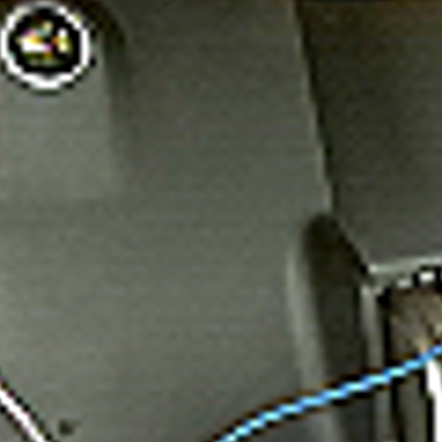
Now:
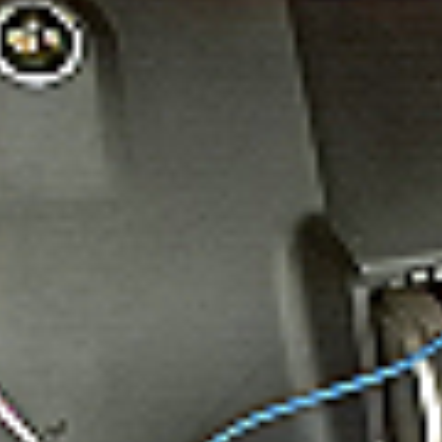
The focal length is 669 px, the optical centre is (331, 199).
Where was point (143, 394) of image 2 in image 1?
[153, 393]
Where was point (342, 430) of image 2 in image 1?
[350, 430]
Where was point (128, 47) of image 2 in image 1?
[137, 49]
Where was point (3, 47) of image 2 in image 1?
[11, 48]
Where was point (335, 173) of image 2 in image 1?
[342, 173]
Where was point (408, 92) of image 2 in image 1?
[415, 93]
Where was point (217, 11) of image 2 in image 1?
[225, 12]
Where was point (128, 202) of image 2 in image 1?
[138, 202]
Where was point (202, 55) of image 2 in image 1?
[211, 55]
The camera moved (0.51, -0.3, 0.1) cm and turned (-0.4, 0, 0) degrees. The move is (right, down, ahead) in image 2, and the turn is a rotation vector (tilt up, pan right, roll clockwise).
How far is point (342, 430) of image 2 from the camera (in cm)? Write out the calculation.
Match in image 1: (350, 430)
Lens distortion: small
Without the rotation = (350, 430) rotated by (0.4, 0, 0) degrees = (350, 425)
Shift in x = 350 − 342 = 8 px, too small to triangulate
Estimated depth ≈ 39.8 cm
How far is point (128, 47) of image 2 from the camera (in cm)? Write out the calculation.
Match in image 1: (137, 49)
Lens distortion: small
Without the rotation = (137, 49) rotated by (0.4, 0, 0) degrees = (137, 44)
Shift in x = 137 − 128 = 9 px, too small to triangulate
Estimated depth ≈ 43.6 cm
